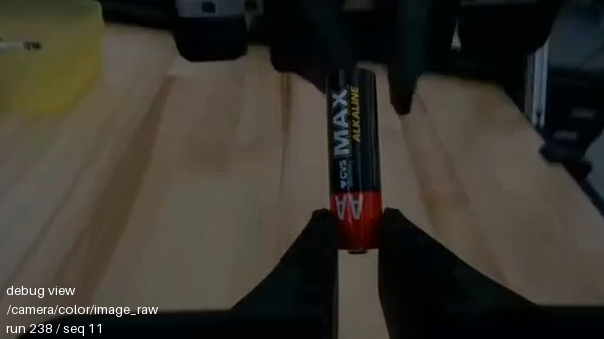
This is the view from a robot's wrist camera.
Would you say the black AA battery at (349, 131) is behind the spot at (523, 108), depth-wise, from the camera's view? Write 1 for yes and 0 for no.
0
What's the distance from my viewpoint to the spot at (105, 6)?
54.2 cm.
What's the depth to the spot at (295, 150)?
39.0 cm.
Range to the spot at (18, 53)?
33.5 cm.
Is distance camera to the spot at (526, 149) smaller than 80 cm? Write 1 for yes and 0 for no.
1
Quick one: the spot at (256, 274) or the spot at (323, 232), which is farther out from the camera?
The spot at (256, 274).
